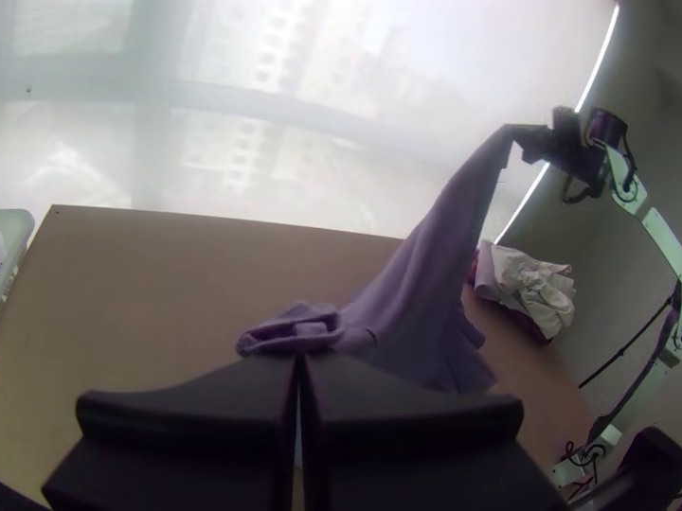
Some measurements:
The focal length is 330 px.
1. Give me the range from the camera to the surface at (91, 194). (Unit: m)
0.681 metres
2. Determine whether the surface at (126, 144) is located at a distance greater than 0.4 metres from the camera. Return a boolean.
true
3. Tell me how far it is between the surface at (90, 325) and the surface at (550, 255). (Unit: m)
1.429 metres
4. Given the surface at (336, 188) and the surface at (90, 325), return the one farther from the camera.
the surface at (336, 188)
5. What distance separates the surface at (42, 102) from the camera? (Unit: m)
0.463 metres
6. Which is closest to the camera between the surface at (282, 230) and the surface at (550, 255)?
the surface at (282, 230)
